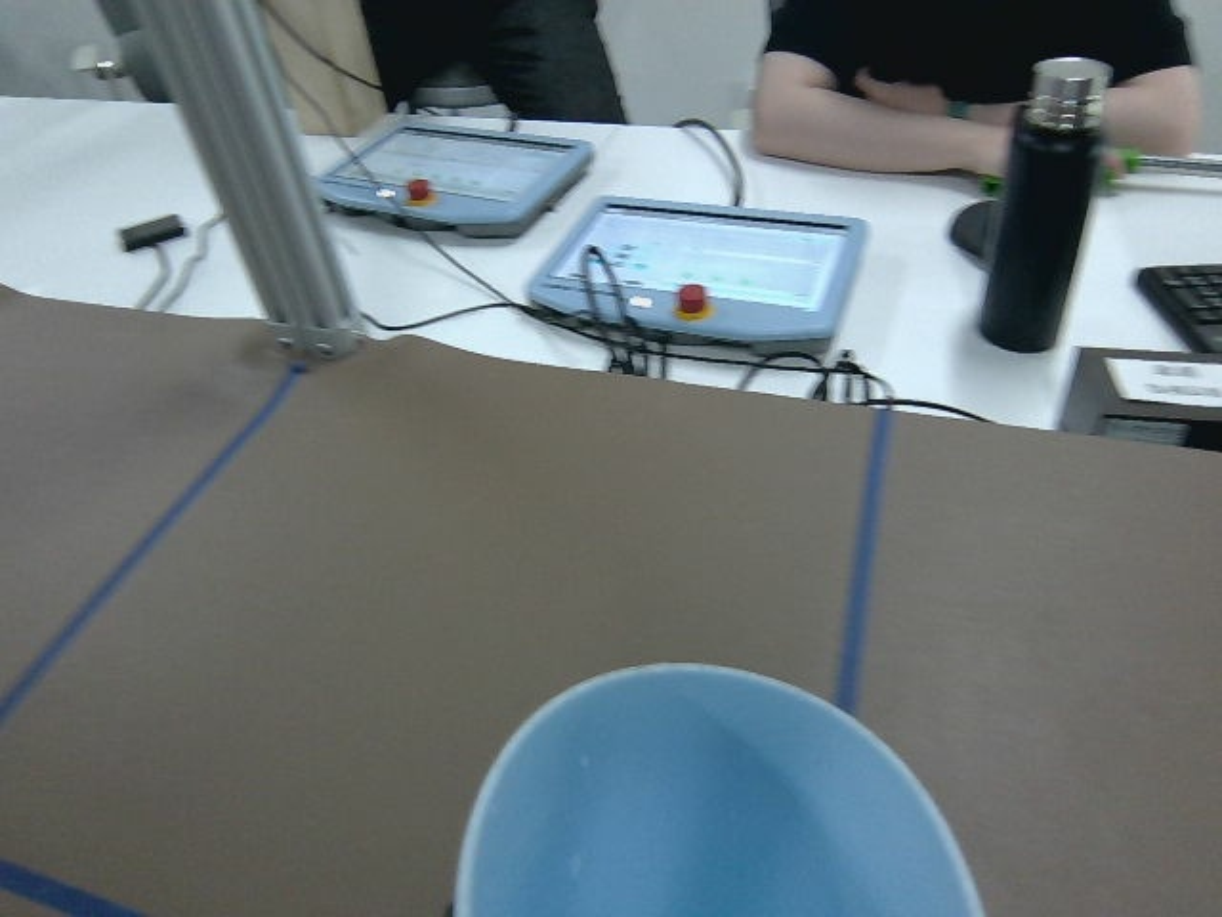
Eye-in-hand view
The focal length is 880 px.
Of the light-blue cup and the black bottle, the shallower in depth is the light-blue cup.
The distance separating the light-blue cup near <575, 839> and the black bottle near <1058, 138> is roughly 65.7 cm.
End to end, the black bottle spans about 22.8 cm.
